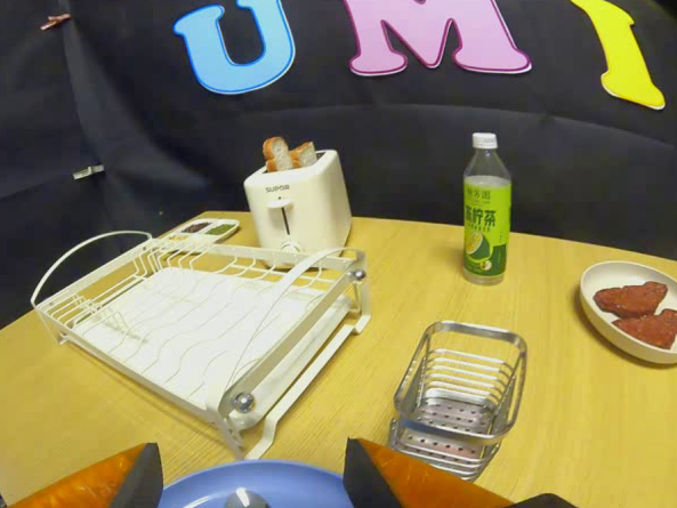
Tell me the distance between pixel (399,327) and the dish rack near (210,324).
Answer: 22.7 centimetres
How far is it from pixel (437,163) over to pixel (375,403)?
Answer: 53.5 centimetres
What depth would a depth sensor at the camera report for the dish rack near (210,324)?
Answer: 43.1 centimetres
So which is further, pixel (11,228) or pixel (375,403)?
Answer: Pixel (11,228)
